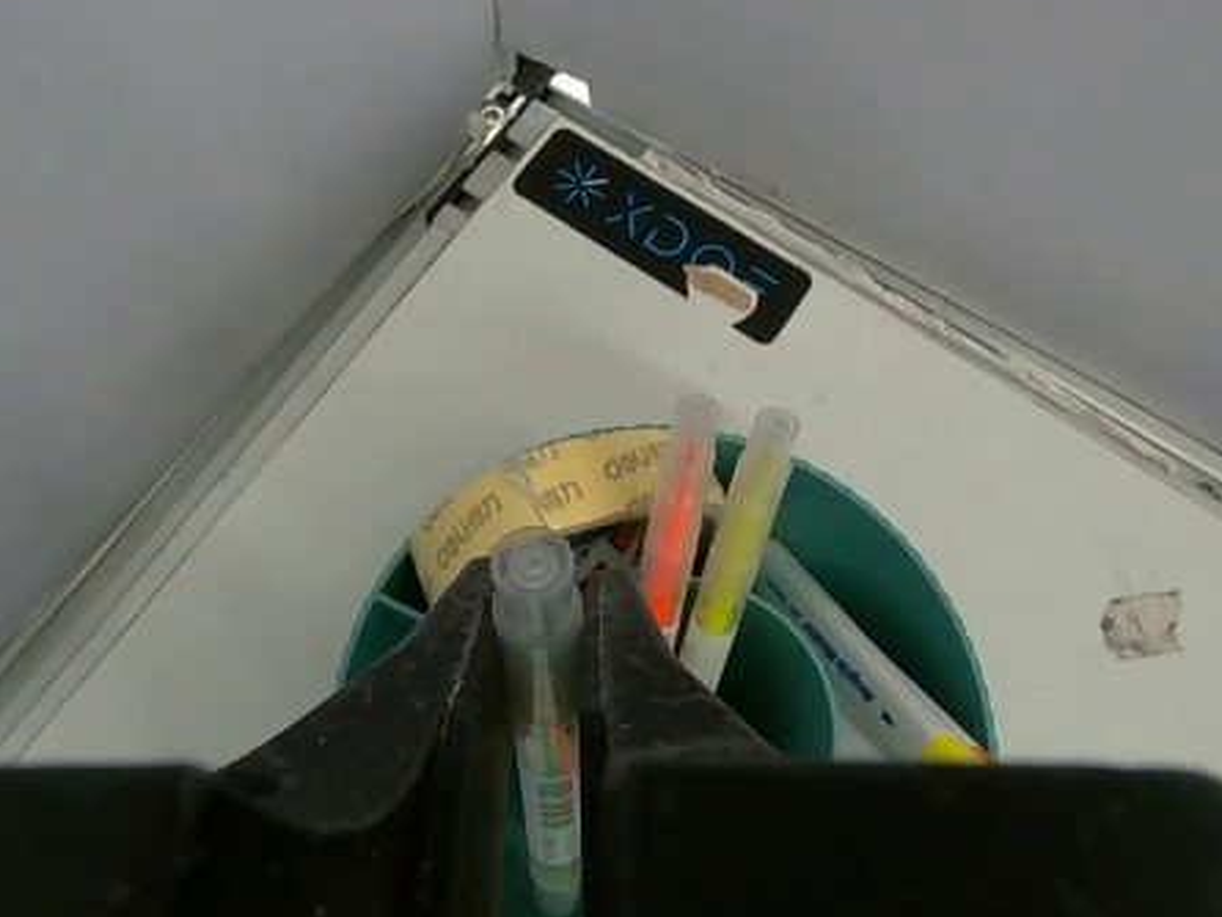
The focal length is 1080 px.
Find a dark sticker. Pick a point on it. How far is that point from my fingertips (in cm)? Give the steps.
Where the fingertips would meet: pixel (554, 592), depth ≈ 14.9 cm
Dark sticker: pixel (573, 177), depth ≈ 39.4 cm
Forward = object depth - fingertip depth = 39.4 - 14.9 = 24.5 cm
Right of the fingertips ≈ -0.2 cm
Down from the fingertips ≈ -12.3 cm
Total distance = √(forward² + right² + down²) = √(24.5² + (-0.2)² + (-12.3)²) = 27.4 cm
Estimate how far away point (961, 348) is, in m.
0.39
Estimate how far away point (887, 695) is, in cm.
24.1
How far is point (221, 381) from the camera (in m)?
0.39
